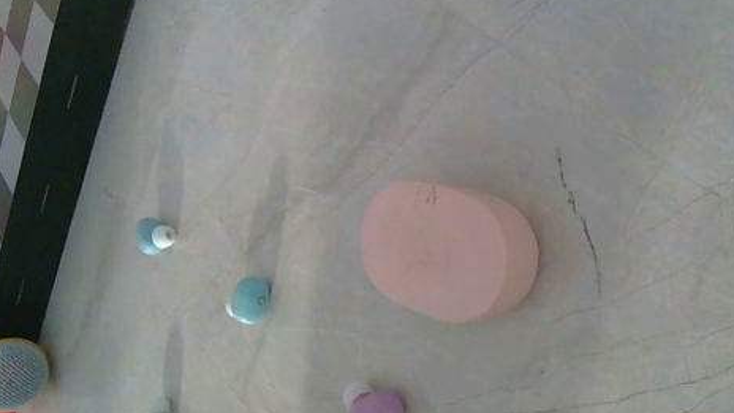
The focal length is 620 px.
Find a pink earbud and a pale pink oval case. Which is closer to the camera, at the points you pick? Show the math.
Pink earbud: pixel (377, 410), depth ≈ 22.4 cm
Pale pink oval case: pixel (451, 252), depth ≈ 18.5 cm
Comparison: 18.5 < 22.4
Closer: pale pink oval case
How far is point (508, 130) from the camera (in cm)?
20.3
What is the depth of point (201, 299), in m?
0.325
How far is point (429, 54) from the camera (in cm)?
22.5
